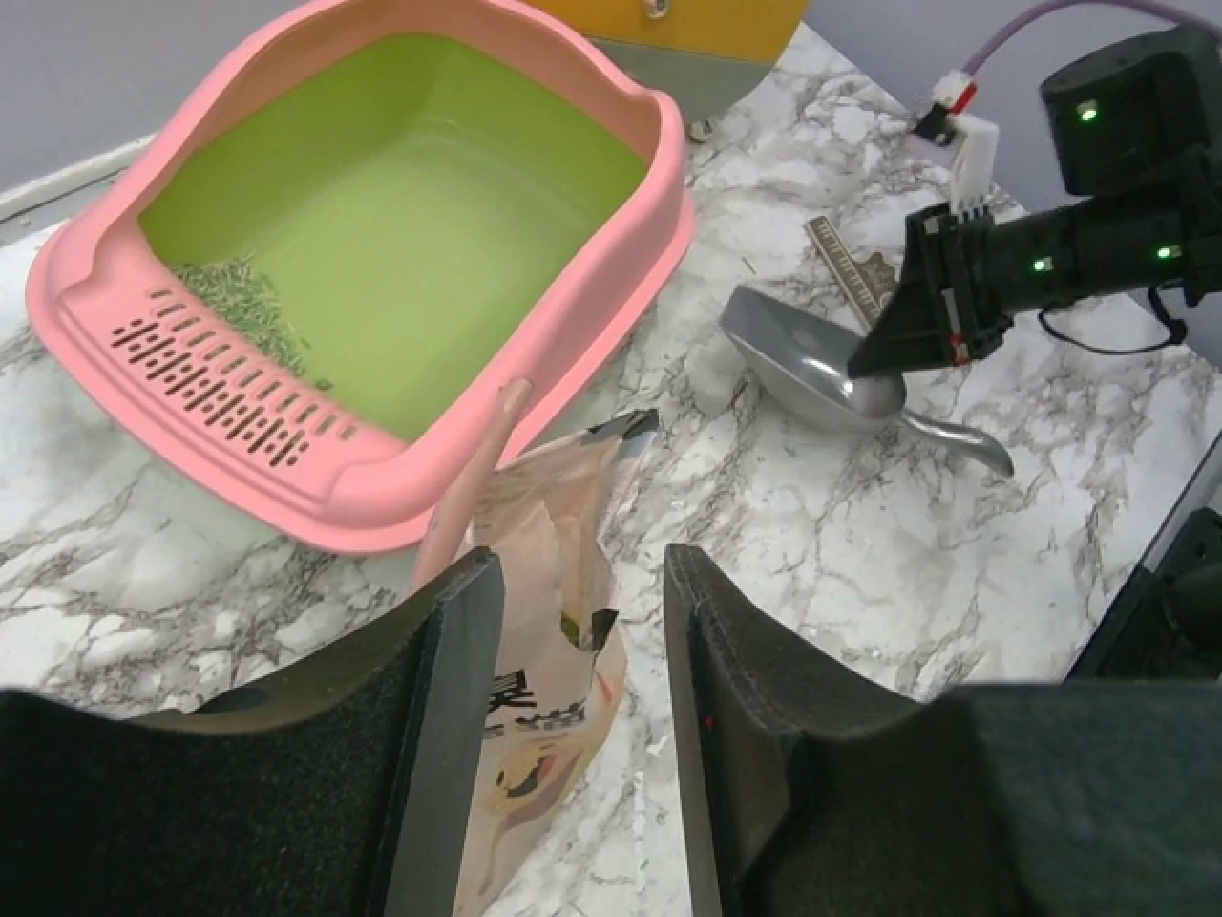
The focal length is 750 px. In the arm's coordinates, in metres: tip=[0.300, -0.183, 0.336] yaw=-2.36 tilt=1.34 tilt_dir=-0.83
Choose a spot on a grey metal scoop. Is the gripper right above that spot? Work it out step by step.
Grey metal scoop: at (795, 352)
Going straight down, the gripper lands at: (530, 672)
Gap right in the image ~ 0.186 m
Gap up in the image ~ 0.254 m
Image right, in the arm's axes = (cos(yaw), sin(yaw)) = (cos(-2.36), sin(-2.36)) = (-0.710, -0.704)
Image up, in the arm's axes = (-sin(yaw), cos(yaw)) = (0.704, -0.710)
Move = gap right * image right + gap up * image up = 0.186 * (-0.710, -0.704) + 0.254 * (0.704, -0.710) = (0.047, -0.311) m
Goal = tip + move = (0.300, -0.183) + (0.047, -0.311) = (0.347, -0.494) m
Distance to move = sqrt(0.047**2 + (-0.311)**2) = 0.315 m
Lined up (within 0.02 m)? 0.315 >= 0.02, so no
